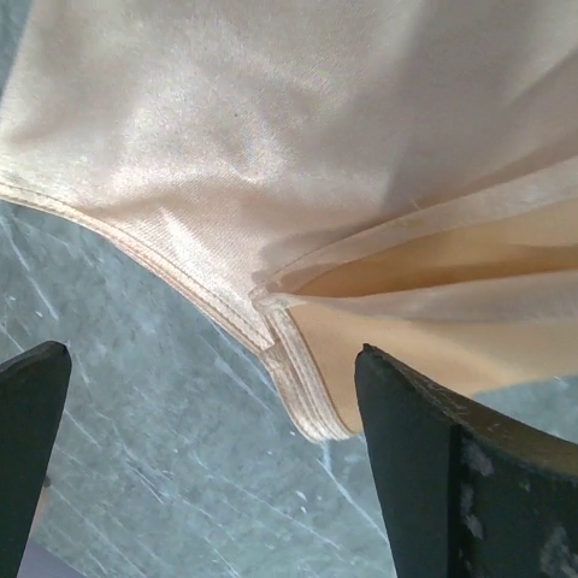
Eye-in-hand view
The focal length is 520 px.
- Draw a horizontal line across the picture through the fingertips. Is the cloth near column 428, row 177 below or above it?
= above
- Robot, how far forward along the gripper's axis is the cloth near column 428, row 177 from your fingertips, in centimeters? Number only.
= 3.8
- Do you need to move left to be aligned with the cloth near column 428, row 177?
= no
